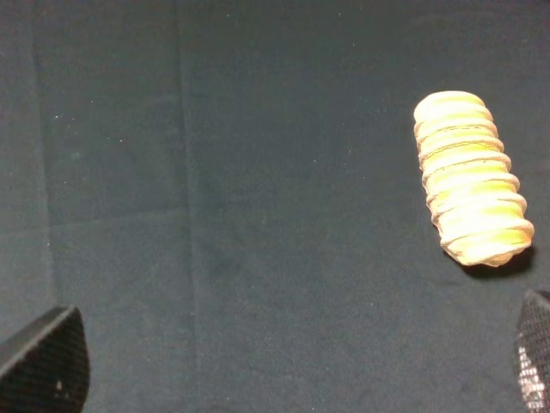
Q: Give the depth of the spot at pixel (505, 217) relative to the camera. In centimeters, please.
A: 34.9 cm
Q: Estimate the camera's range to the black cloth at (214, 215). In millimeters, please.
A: 398 mm
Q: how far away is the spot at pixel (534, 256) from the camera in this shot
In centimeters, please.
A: 38.0 cm
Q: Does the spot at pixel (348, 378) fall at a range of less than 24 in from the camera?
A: yes
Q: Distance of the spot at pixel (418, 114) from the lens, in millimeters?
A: 415 mm
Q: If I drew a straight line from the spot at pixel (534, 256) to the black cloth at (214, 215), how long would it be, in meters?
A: 0.235 m
